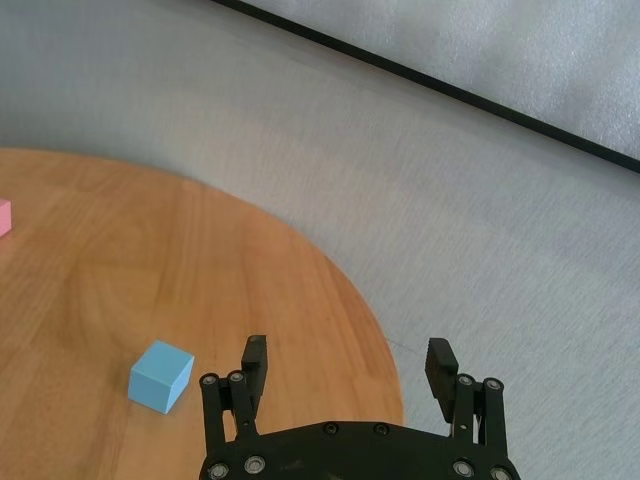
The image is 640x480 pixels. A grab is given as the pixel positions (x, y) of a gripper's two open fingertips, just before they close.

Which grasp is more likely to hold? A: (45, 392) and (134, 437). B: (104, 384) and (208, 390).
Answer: B

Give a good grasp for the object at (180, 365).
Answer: [[126, 369], [194, 400]]

